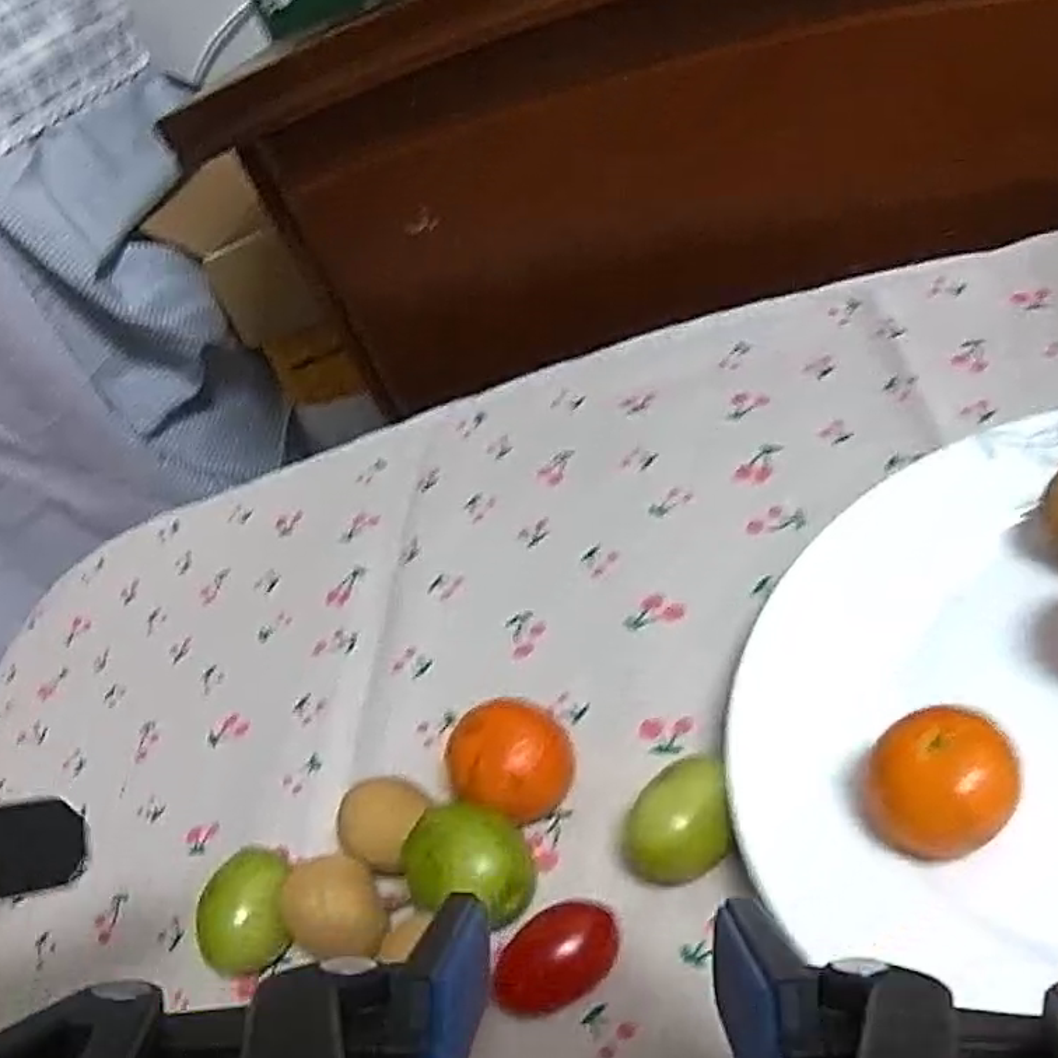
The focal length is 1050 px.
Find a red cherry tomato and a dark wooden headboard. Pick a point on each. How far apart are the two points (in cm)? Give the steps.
Red cherry tomato: pixel (556, 956), depth ≈ 22.3 cm
Dark wooden headboard: pixel (746, 100), depth ≈ 36.2 cm
Gap across the image ≈ 29.5 cm
Depth gap = 36.2 - 22.3 = 13.9 cm
Straight-line distance = √(gap across the image² + depth gap²) = √(29.5² + 13.9²) = 32.6 cm
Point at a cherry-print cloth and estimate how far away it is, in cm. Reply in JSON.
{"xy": [356, 630], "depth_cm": 35.4}
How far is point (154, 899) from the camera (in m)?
0.303
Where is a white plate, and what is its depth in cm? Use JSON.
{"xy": [829, 630], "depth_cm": 26.3}
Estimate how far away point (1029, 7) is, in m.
0.306
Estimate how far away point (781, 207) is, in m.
0.397
